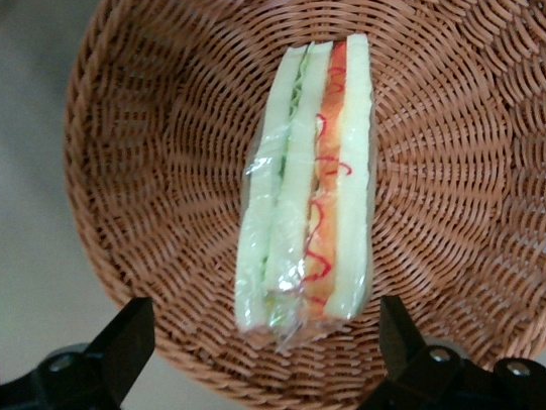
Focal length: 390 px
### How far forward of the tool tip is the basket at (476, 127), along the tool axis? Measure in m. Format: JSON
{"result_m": 0.076}

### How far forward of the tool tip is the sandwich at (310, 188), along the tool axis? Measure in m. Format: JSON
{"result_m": 0.005}

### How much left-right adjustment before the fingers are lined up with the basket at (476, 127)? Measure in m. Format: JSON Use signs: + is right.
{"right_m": 0.106}

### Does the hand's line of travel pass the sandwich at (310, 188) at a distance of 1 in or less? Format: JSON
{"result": false}

